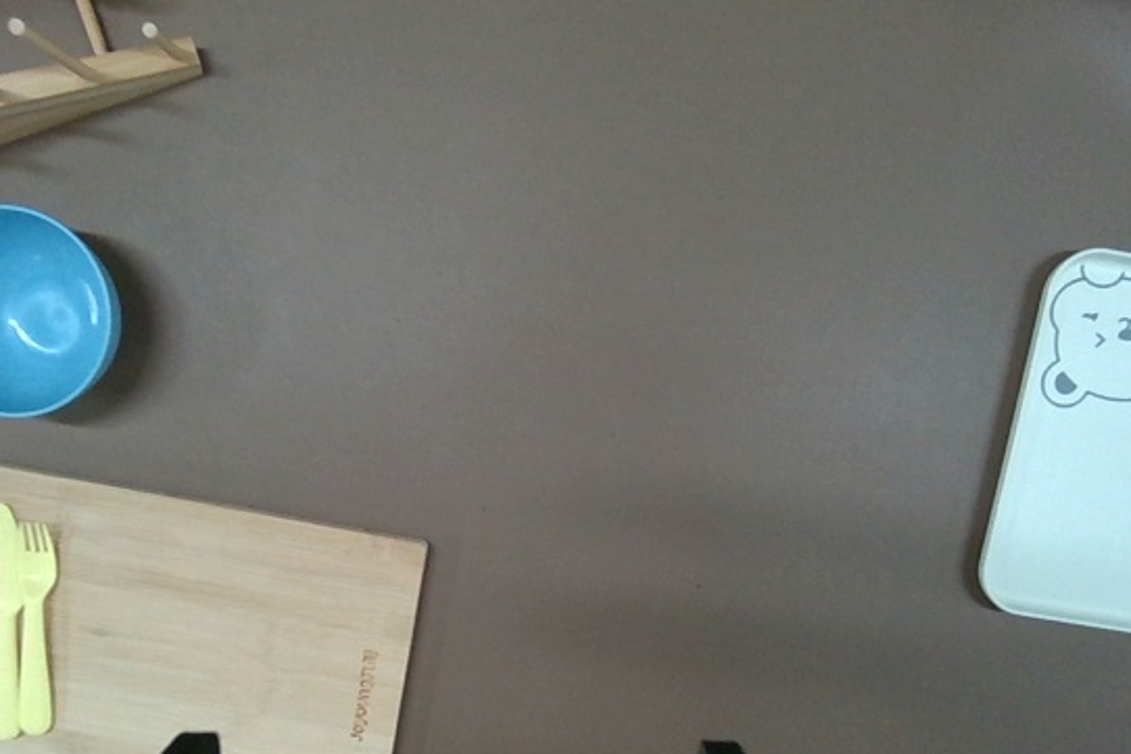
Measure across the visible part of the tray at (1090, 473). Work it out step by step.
Real size ≈ 26.7 cm
Edge pixels: (1074, 255), (1074, 623)
Apparent size = 623 - 255 = 368 px
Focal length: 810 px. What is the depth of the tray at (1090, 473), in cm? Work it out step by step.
Depth = focal length · real size / apparent size = 810 · 26.7 / 368 = 58.8 cm
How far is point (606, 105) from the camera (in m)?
0.558
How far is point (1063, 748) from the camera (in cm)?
61.0
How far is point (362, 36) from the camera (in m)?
0.551
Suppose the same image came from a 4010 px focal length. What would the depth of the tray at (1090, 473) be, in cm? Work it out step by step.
Depth = focal length · real size / apparent size = 4010 · 26.7 / 368 = 290.9 cm
